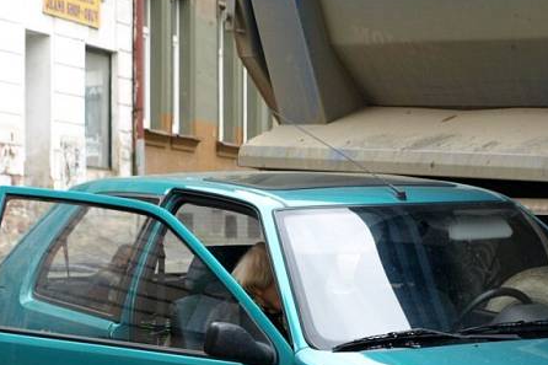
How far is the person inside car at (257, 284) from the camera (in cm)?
699.2
